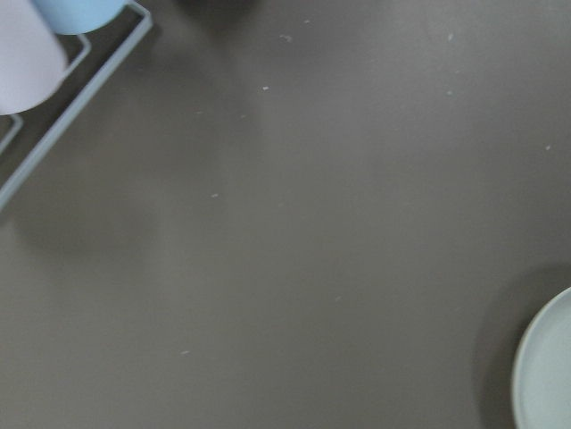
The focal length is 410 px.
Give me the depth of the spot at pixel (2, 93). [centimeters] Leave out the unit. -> 26.2
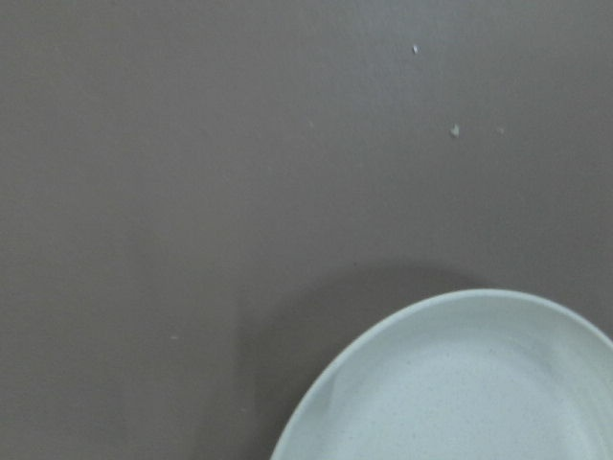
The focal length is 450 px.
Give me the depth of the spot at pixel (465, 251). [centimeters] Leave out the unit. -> 22.2
